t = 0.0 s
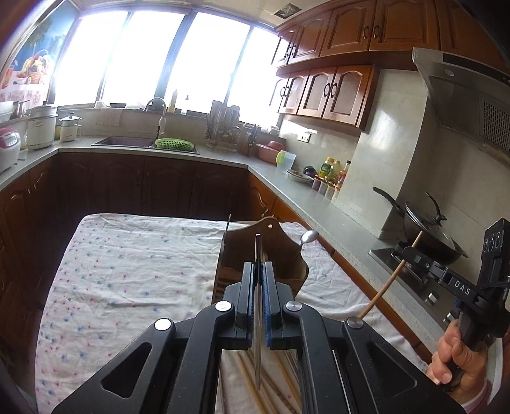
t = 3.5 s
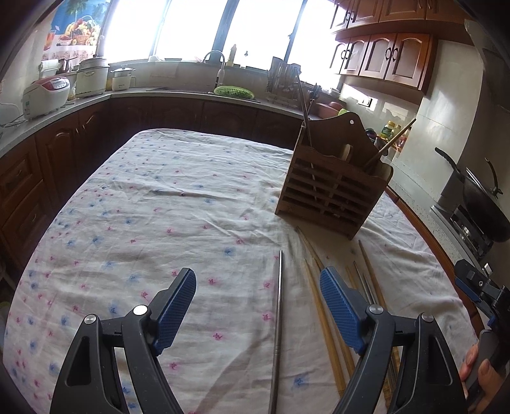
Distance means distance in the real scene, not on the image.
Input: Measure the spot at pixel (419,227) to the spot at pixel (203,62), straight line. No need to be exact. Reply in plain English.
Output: 2.0 m
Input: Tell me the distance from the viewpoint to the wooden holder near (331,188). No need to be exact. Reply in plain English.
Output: I'd estimate 0.3 m.
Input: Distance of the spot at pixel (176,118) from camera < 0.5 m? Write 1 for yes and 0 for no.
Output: 0
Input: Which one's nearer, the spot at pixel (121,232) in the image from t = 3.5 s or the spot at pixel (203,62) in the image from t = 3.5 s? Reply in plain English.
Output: The spot at pixel (121,232) in the image from t = 3.5 s is closer to the camera.
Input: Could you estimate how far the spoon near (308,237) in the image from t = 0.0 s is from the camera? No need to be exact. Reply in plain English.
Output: It's 0.4 m away.
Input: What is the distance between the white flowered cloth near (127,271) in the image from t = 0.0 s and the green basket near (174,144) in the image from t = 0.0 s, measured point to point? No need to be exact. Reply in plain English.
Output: Estimated: 1.2 m.
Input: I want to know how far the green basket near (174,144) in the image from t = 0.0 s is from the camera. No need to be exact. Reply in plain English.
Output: 1.3 m or so.
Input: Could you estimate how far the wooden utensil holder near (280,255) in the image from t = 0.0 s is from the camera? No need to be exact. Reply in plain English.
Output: Approximately 0.4 m.
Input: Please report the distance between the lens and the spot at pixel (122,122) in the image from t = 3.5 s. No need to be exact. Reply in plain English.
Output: It's roughly 1.1 m from the lens.
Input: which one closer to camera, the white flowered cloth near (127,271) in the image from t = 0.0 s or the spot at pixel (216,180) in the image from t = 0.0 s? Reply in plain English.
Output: The white flowered cloth near (127,271) in the image from t = 0.0 s sits closer.
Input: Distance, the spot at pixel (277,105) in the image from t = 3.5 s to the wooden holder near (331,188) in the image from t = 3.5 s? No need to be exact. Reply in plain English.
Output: ~1.4 m
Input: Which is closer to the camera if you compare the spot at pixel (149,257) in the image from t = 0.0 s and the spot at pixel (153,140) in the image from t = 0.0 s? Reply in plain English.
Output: It's the spot at pixel (149,257) in the image from t = 0.0 s.
